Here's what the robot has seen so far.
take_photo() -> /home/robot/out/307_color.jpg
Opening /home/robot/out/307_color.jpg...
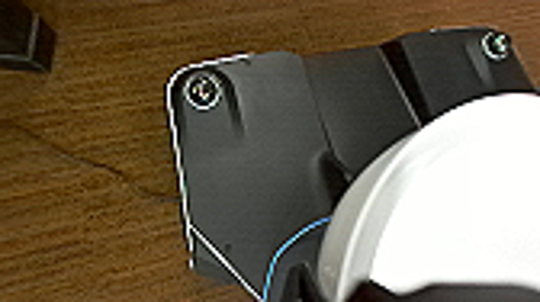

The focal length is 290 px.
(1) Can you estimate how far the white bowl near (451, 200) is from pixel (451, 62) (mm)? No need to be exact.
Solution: 483 mm
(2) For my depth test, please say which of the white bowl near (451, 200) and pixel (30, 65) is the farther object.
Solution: pixel (30, 65)
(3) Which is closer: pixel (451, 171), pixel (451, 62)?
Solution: pixel (451, 171)
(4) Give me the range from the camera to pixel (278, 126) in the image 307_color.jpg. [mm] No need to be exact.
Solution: 452 mm
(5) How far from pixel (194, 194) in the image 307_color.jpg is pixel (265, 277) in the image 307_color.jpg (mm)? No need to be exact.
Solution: 147 mm
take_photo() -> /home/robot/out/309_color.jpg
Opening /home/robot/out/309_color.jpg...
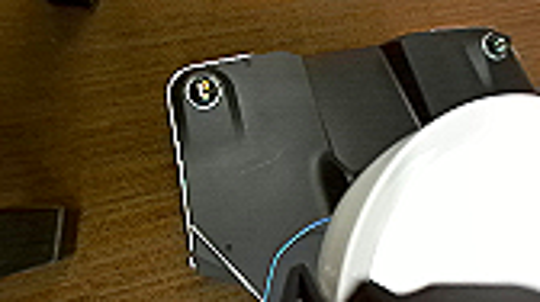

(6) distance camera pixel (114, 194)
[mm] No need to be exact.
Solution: 654 mm
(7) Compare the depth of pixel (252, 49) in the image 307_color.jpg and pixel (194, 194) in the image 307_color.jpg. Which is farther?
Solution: pixel (252, 49) in the image 307_color.jpg
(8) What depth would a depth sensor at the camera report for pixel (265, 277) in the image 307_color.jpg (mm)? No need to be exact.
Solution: 380 mm
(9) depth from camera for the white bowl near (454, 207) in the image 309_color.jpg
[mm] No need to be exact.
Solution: 146 mm
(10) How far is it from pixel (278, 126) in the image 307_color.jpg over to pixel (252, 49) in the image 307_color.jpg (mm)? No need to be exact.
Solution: 406 mm
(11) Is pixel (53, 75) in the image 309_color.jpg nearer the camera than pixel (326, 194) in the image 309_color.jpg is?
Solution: no
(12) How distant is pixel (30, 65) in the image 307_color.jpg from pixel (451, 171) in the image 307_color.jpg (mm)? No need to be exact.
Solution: 859 mm
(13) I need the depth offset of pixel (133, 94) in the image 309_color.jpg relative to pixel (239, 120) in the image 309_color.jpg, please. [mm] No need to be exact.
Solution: 263 mm
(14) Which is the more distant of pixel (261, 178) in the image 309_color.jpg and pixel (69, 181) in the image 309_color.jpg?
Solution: pixel (69, 181) in the image 309_color.jpg
